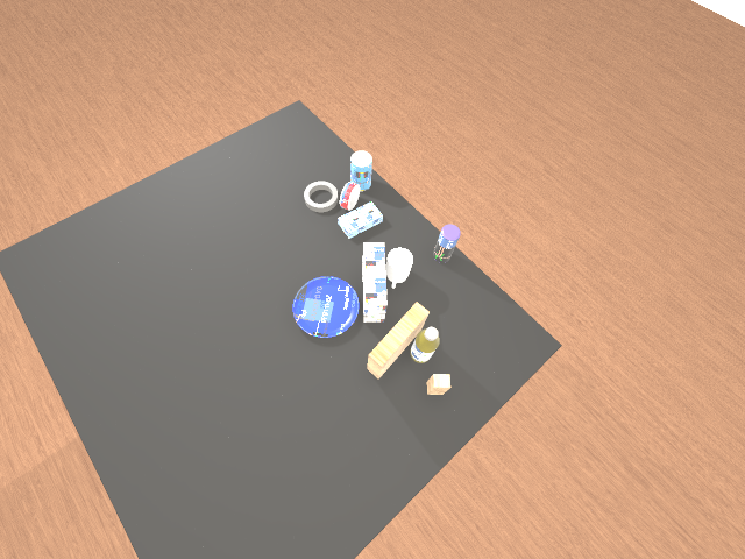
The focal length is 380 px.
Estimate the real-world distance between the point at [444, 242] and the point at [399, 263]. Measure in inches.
6.0
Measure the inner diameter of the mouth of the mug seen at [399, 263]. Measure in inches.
2.7
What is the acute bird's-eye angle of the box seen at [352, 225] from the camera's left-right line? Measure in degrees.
33
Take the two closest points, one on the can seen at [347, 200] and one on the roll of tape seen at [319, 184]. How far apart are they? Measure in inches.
0.9
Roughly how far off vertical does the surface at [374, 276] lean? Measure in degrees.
90
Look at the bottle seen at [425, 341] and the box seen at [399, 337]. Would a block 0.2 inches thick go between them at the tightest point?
Yes.
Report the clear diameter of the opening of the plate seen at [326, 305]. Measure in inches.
7.1
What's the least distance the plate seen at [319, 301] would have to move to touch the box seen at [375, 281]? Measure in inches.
0.5
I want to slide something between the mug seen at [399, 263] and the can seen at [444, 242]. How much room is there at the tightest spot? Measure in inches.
3.5
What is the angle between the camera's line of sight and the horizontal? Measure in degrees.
64
